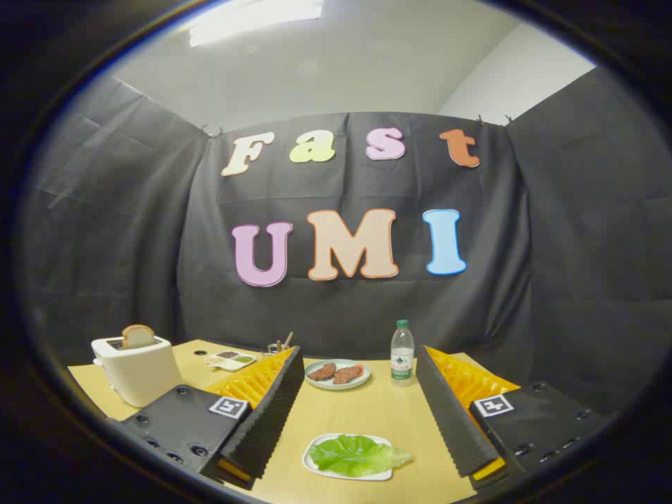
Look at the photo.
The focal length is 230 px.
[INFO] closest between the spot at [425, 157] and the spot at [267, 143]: The spot at [425, 157]
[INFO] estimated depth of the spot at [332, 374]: 617 millimetres
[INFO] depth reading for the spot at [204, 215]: 1110 millimetres
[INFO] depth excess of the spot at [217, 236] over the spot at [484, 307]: 291 millimetres
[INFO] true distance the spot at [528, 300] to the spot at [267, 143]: 1670 millimetres
